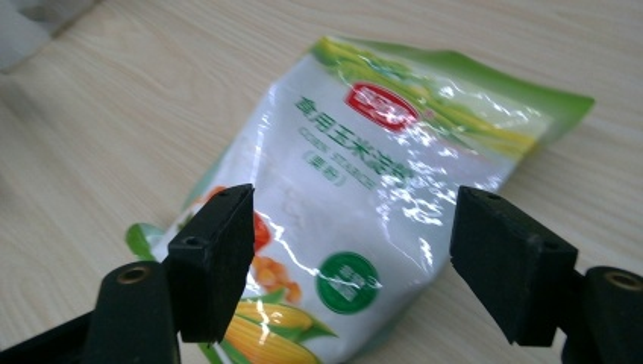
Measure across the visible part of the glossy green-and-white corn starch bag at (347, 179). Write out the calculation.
Physical size ≈ 11.6 cm
Opposite edges: (264, 97), (440, 271)
Apparent size = √((440 − 264)² + (271 − 97)²) = 247 px
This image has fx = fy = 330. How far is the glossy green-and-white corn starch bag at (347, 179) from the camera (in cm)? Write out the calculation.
Depth = focal length × physical size / apparent size = 330 × 11.6 / 247 = 15.5 cm
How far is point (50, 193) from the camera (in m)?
0.237
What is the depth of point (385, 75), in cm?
17.0
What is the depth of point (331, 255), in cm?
14.1
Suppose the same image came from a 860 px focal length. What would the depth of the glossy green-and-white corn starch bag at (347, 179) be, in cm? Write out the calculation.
Depth = focal length × physical size / apparent size = 860 × 11.6 / 247 = 40.4 cm
